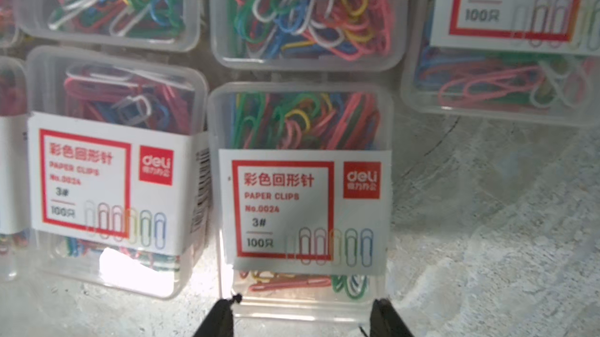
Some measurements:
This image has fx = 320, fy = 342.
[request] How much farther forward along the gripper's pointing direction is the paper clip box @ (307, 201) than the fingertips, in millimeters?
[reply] 11 millimeters
